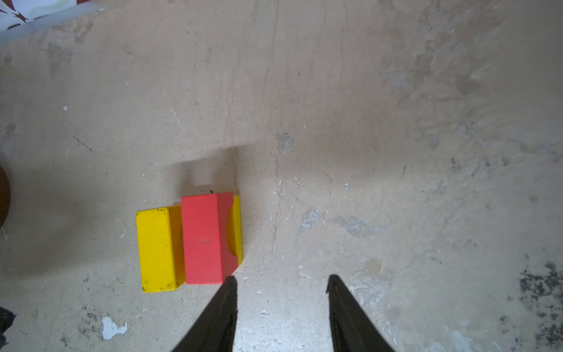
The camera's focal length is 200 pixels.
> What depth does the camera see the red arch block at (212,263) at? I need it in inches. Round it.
around 6 in
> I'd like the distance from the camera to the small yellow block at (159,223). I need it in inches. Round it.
around 6 in
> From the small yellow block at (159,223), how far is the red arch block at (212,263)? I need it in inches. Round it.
around 2 in
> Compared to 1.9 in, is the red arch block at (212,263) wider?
no
